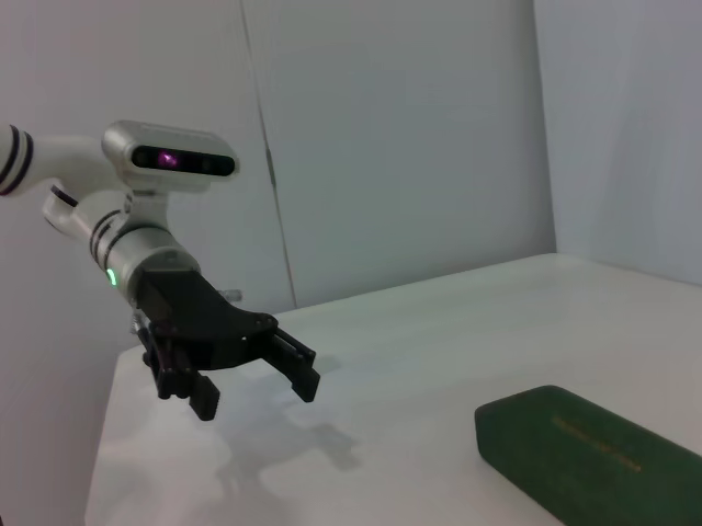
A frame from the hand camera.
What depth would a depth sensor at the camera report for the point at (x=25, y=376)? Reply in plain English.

Measured from the camera, the point at (x=25, y=376) is 76.9 centimetres away.

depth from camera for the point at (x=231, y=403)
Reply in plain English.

The distance from the camera to the point at (x=231, y=403) is 57.2 centimetres.

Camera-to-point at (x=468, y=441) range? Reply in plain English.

The point at (x=468, y=441) sits 46.2 centimetres from the camera.

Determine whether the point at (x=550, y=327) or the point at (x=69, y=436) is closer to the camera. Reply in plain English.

When the point at (x=550, y=327) and the point at (x=69, y=436) are compared by distance to the camera, the closer is the point at (x=550, y=327).

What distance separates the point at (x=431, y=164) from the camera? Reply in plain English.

The camera is separated from the point at (x=431, y=164) by 85.7 centimetres.

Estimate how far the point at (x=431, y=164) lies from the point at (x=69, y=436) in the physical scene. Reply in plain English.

Measured in 3D, the distance from the point at (x=69, y=436) to the point at (x=431, y=164) is 55.5 centimetres.

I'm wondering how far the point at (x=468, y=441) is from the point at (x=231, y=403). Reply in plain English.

Taking depth into account, the point at (x=231, y=403) and the point at (x=468, y=441) are 21.5 centimetres apart.

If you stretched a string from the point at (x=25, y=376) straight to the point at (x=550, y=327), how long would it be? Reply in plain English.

The segment joining the point at (x=25, y=376) and the point at (x=550, y=327) has a length of 58.5 centimetres.

